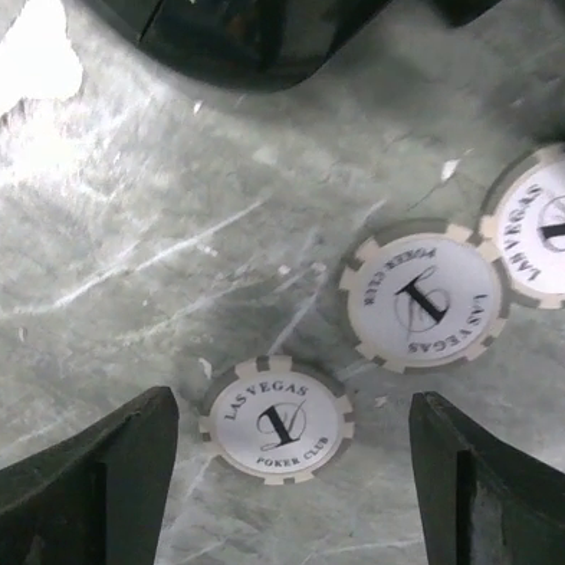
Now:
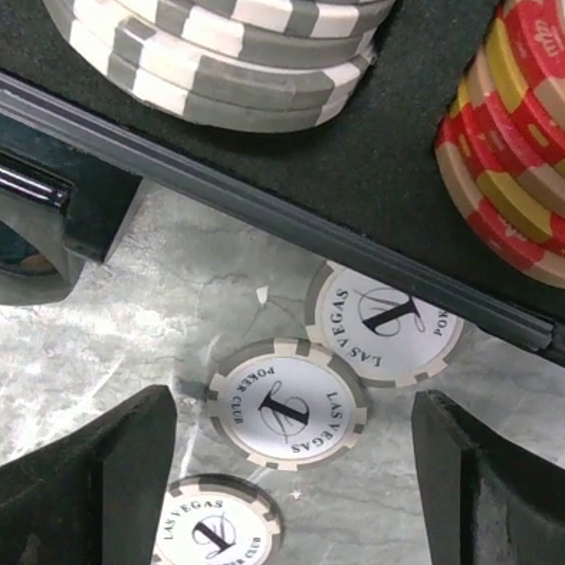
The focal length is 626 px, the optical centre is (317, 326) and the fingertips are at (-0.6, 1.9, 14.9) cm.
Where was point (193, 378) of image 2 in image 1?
[335, 242]
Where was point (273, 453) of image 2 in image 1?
[387, 347]
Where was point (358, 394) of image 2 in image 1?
[503, 304]
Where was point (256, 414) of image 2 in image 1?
[390, 299]
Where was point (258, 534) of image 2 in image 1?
[327, 434]
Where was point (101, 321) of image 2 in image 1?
[265, 145]
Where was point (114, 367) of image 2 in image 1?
[254, 204]
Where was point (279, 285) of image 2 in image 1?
[471, 164]
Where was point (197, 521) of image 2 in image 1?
[270, 404]
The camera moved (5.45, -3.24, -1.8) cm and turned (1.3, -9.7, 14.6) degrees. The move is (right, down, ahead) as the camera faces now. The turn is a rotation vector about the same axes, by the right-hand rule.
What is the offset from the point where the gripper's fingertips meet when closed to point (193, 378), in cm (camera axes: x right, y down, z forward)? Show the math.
Same point in image 1: (335, 242)
Lens distortion: small
With the camera's turn undone = (335, 242) rotated by (-1.3, 9.7, -14.6) degrees = (421, 240)
Parallax in x = 421 - 193 = 228 px
Pixels from centre = 421 - 317 = 104 px
Depth = (focal length * move right - pixels from centre * move ahead) / parallax = (626 * 5.45 - 104 * (-1.8)) / 228 = (3411.7 - (-187.2)) / 228 = 3598.9 / 228 = 15.8 cm
Right of the camera = (x - centre x) * depth / focal length = (193 - 317) * 15.8 / 626 = -3.1 cm
Down from the camera = (y - centre y) * depth / focal length = (378 - 326) * 15.8 / 626 = 1.3 cm
From the fingertips = (right, down, depth) - fingertips = (-3.1, 1.3, 15.8) - (-0.6, 1.9, 14.9) = (-2.5, -0.6, 0.9) cm
Between the fingers? maybe
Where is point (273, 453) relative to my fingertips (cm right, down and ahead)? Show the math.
Same point in image 1: (387, 347)
Lens distortion: small
With the camera's turn undone = (387, 347) rotated by (-1.3, 9.7, -14.6) degrees = (501, 329)
Parallax in x = 501 - 273 = 228 px
Pixels from centre = 501 - 317 = 184 px
Depth = (focal length * move right - pixels from centre * move ahead) / parallax = (626 * 5.45 - 184 * (-1.8)) / 228 = (3411.7 - (-331.2)) / 228 = 3742.9 / 228 = 16.4 cm
Right of the camera = (x - centre x) * depth / focal length = (273 - 317) * 16.4 / 626 = -1.2 cm
Down from the camera = (y - centre y) * depth / focal length = (453 - 326) * 16.4 / 626 = 3.3 cm
From the fingertips = (right, down, depth) - fingertips = (-1.2, 3.3, 16.4) - (-0.6, 1.9, 14.9) = (-0.6, 1.4, 1.5) cm
Between the fingers? no
